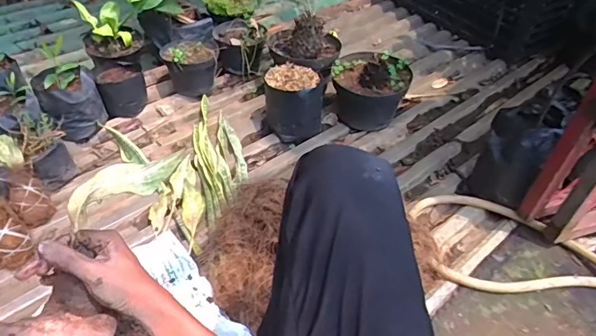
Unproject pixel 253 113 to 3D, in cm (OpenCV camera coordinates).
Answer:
(-12.7, -15.6, 125.9)

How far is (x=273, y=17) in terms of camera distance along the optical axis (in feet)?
5.657

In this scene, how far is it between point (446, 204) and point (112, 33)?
3.218 feet

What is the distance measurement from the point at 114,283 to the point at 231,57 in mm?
995

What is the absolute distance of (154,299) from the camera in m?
0.462

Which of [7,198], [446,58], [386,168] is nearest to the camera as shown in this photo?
[386,168]

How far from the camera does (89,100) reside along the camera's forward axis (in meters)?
1.103

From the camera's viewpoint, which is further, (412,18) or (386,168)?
(412,18)

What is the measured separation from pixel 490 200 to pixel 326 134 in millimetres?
442

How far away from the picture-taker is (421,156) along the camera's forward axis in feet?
3.895

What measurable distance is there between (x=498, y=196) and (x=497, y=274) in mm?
184

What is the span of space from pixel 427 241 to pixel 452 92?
714 mm

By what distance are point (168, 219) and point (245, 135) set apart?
355mm

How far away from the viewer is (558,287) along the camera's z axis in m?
0.924

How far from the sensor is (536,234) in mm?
1008

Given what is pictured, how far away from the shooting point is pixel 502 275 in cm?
93.3

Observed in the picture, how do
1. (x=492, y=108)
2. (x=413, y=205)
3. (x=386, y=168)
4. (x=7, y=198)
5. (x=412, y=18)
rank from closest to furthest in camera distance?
(x=386, y=168), (x=7, y=198), (x=413, y=205), (x=492, y=108), (x=412, y=18)

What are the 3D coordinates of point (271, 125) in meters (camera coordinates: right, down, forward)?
(-0.071, -0.114, 1.188)

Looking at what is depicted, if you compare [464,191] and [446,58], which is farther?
[446,58]

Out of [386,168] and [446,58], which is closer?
[386,168]

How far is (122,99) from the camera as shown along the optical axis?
3.845 ft

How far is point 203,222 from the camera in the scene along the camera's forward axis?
978mm

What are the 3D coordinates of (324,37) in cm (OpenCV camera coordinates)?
(7.8, -38.1, 129.0)
